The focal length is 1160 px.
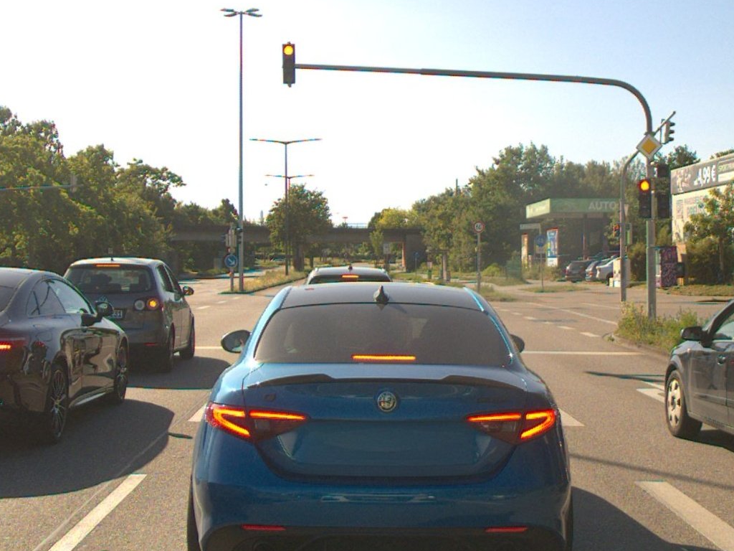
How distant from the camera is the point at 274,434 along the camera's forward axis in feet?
16.1

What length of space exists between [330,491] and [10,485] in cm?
395

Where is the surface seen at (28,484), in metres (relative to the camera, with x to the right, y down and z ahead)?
(-2.37, 1.39, 8.13)

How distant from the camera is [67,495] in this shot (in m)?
7.66

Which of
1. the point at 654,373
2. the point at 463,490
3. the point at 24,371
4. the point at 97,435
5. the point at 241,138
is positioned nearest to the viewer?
the point at 463,490

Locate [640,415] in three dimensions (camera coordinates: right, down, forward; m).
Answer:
(2.95, 1.43, 12.47)

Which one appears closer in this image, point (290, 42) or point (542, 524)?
point (542, 524)

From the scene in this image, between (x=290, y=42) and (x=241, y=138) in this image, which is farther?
(x=241, y=138)

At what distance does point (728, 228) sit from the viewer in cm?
5358

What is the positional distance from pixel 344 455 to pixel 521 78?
2103 centimetres

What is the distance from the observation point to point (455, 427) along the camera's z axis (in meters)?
5.07

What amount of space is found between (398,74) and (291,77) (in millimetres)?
2310

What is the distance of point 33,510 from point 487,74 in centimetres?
1929

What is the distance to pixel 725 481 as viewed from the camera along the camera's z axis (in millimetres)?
8508

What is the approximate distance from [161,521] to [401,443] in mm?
2516

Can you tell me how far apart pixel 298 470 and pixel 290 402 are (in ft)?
0.93

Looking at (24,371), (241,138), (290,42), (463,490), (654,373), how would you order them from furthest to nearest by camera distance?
(241,138), (290,42), (654,373), (24,371), (463,490)

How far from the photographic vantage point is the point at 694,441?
34.6 ft

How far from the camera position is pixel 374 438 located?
487cm

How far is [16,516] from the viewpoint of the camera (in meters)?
7.08

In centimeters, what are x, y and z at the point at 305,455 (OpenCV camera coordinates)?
(-26, 74, 502)

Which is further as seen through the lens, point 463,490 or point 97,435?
point 97,435

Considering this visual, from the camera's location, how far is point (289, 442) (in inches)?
197
